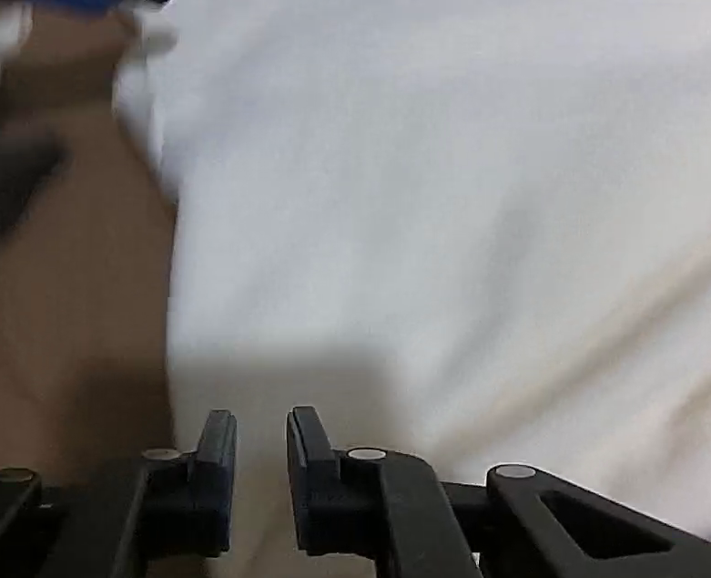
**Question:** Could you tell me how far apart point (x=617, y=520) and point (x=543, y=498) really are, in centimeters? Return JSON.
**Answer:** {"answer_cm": 1.2}

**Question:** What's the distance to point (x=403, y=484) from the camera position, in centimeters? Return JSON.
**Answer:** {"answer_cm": 9.2}

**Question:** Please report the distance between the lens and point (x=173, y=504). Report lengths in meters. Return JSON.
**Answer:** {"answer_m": 0.092}

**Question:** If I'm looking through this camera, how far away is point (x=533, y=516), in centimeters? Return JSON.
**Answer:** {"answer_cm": 8.2}

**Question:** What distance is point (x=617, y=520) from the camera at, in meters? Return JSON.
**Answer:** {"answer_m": 0.081}

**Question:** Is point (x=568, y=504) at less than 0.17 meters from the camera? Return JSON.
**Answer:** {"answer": true}

